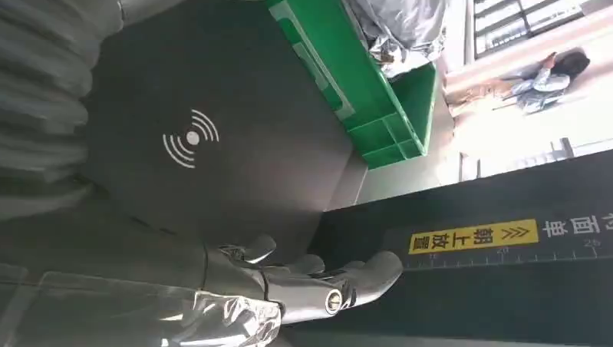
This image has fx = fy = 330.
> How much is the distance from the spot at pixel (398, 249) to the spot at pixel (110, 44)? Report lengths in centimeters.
26.3 centimeters
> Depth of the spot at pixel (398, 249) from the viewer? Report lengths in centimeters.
27.4 centimeters
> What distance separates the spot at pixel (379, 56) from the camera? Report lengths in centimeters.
39.2 centimeters
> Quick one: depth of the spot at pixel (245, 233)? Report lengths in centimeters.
29.2 centimeters
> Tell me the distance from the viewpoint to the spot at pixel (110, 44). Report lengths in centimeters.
22.8 centimeters
